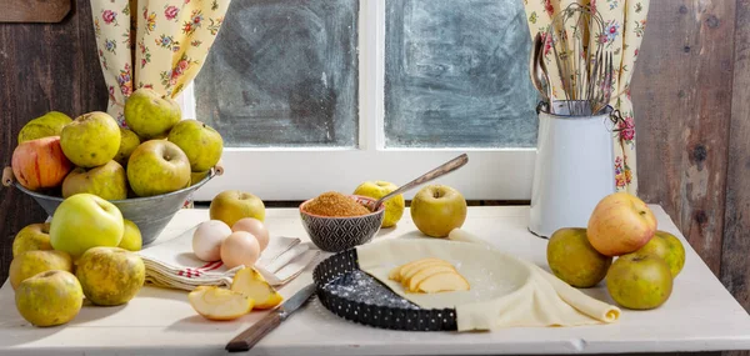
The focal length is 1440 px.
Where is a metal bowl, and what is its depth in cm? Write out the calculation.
Pixel: (136, 206)
Edges: (14, 184), (181, 206)
Size in pixels = sqrt((181 - 14)**2 + (206 - 184)**2) = 168 px
Physical size ~ 25.1 cm
Depth = focal length * physical size / size in pixels = 1440 * 25.1 / 168 = 215.1 cm
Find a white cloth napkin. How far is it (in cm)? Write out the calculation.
Pixel: (216, 274)
Edges: (146, 266), (314, 259)
Size in pixels = sqrt((314 - 146)**2 + (266 - 259)**2) = 168 px
Physical size ~ 24.4 cm
Depth = focal length * physical size / size in pixels = 1440 * 24.4 / 168 = 209.1 cm
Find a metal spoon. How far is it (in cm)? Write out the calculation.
Pixel: (426, 178)
Edges: (373, 206), (468, 156)
Size in pixels = sqrt((468 - 373)**2 + (206 - 156)**2) = 107 px
Physical size ~ 16.4 cm
Depth = focal length * physical size / size in pixels = 1440 * 16.4 / 107 = 220.7 cm
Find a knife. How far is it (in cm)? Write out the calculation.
Pixel: (270, 321)
Edges: (229, 351), (314, 287)
Size in pixels = sqrt((314 - 229)**2 + (351 - 287)**2) = 106 px
Physical size ~ 14.0 cm
Depth = focal length * physical size / size in pixels = 1440 * 14.0 / 106 = 190.2 cm
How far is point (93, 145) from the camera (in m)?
2.078
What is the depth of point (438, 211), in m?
2.237
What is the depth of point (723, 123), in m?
2.516
